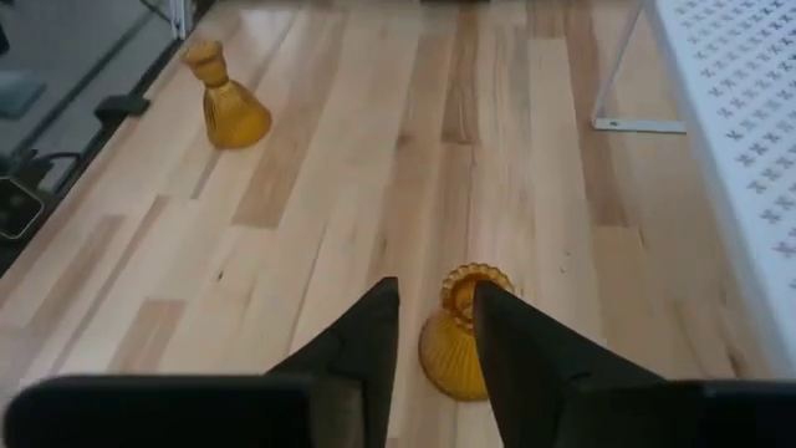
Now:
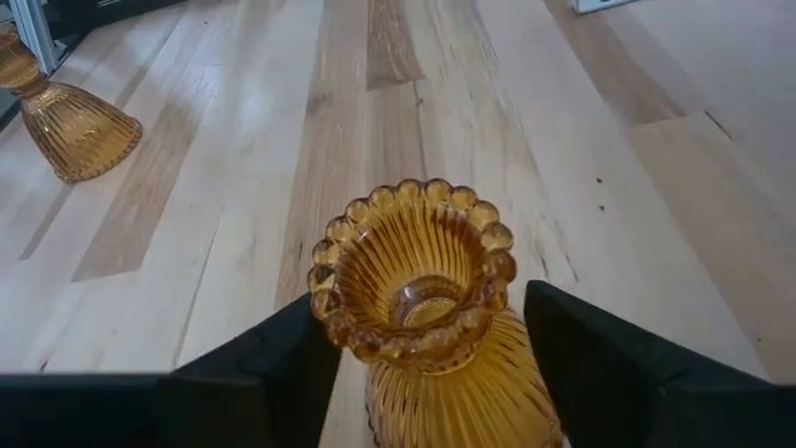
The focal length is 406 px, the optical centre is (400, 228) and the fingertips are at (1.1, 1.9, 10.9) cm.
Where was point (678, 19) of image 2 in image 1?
[652, 156]
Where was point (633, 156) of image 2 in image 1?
[591, 244]
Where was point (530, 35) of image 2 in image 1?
[558, 134]
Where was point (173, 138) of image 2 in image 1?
[296, 134]
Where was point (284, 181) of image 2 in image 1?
[376, 194]
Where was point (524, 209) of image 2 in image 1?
[520, 259]
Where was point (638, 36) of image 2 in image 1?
[623, 160]
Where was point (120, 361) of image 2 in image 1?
[267, 288]
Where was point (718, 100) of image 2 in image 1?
[649, 223]
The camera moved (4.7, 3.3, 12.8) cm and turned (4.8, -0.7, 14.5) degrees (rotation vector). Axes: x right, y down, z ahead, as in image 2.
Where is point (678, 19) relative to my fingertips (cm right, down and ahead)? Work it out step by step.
Same point in image 1: (652, 156)
Lens distortion: small
With the camera's turn undone = (652, 156) rotated by (-4.8, 0.7, -14.5) degrees = (633, 129)
Disparity in y = 129 - 19 = 110 px
Pixels from centre = 129 - 228 = -99 px
Depth = (focal length * move down - pixels from centre * move ahead) / disparity = (406 * 3.3 - (-99) * 12.8) / 110 = (1339.8 - (-1267.2)) / 110 = 2607 / 110 = 23.7 cm
Right of the camera ≈ 16.4 cm
Down from the camera ≈ -12.4 cm
Offset = (right, down, depth) - fingertips = (16.4, -12.4, 23.7) - (1.1, 1.9, 10.9) = (15.3, -14.3, 12.8) cm
Would the fingertips close on that exact spot? no
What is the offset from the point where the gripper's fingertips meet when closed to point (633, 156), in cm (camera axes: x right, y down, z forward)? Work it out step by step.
Same point in image 1: (591, 244)
Lens distortion: small
With the camera's turn undone = (591, 244) rotated by (-4.8, 0.7, -14.5) degrees = (600, 229)
Disparity in y = 229 - 156 = 73 px
Pixels from centre = 229 - 228 = 1 px
Depth = (focal length * move down - pixels from centre * move ahead) / disparity = (406 * 3.3 - 1 * 12.8) / 73 = (1339.8 - 12.8) / 73 = 1327 / 73 = 18.2 cm
Right of the camera = (x - centre x) * depth / focal length = (633 - 400) * 18.2 / 406 = 10.4 cm
Down from the camera = (y - centre y) * depth / focal length = (156 - 228) * 18.2 / 406 = -3.2 cm
Offset = (right, down, depth) - fingertips = (10.4, -3.2, 18.2) - (1.1, 1.9, 10.9) = (9.3, -5.1, 7.3) cm
Would the fingertips close on that exact spot? no
